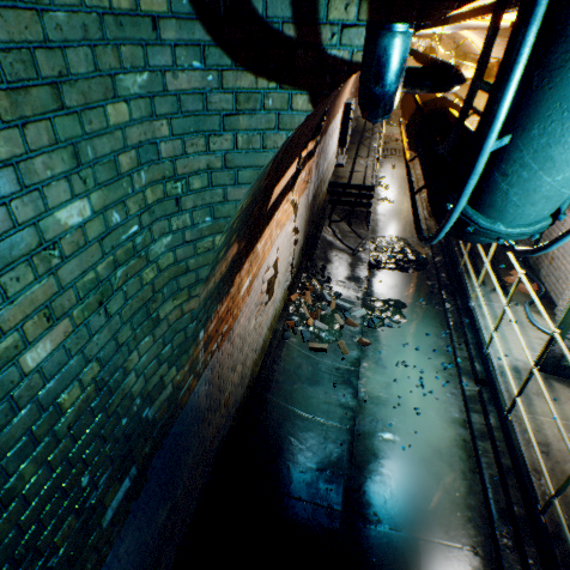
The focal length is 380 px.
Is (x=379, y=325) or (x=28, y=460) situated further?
(x=379, y=325)

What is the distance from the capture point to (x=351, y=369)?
6.31 meters

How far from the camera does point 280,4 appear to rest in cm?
184

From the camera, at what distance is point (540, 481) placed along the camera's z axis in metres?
3.79

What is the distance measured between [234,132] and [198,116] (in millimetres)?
194

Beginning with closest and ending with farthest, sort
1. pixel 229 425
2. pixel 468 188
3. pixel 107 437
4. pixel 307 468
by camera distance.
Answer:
1. pixel 468 188
2. pixel 107 437
3. pixel 229 425
4. pixel 307 468

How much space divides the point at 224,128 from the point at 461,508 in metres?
4.95

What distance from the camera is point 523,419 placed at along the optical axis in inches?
163

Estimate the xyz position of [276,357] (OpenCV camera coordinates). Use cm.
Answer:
(-15, 117, 598)

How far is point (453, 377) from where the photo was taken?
253 inches

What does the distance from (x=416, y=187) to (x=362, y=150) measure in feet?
8.54

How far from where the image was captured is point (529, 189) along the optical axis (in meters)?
1.56

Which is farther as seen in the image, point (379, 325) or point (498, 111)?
point (379, 325)

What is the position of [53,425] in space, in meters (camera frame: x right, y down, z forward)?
(-0.91, 0.56, 1.43)

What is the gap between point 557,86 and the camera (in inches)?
51.7

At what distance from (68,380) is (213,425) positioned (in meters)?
2.27

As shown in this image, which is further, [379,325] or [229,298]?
[379,325]

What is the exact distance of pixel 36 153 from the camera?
1.26 meters

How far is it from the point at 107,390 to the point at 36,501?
0.52 metres

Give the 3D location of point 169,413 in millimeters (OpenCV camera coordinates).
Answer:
(-773, 867, 2464)

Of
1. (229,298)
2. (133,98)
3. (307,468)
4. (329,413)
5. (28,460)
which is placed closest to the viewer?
(28,460)

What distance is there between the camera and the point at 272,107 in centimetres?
206

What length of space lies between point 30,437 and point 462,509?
4923 millimetres
